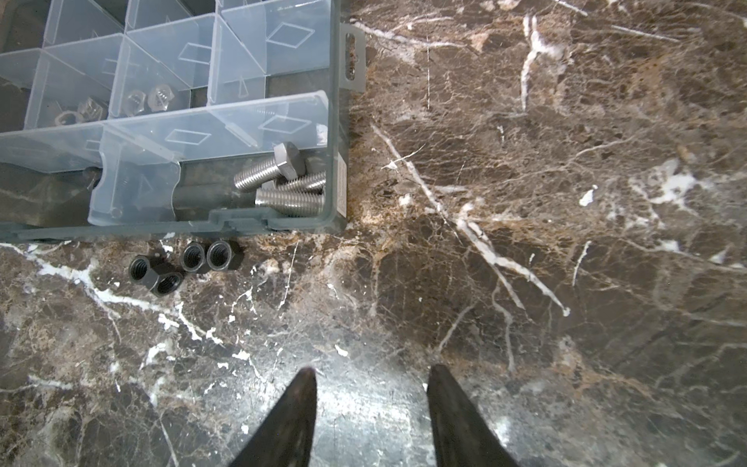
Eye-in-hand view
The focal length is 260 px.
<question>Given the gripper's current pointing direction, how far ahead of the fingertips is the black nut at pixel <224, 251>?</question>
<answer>11.0 cm forward.</answer>
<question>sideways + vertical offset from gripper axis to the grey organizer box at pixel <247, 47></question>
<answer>The alignment correction needed for the grey organizer box at pixel <247, 47> in gripper coordinates is 8.8 cm left and 11.2 cm up.</answer>
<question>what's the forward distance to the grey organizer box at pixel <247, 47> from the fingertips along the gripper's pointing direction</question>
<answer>Looks like 16.4 cm.</answer>
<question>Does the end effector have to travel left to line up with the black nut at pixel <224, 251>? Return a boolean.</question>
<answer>True</answer>
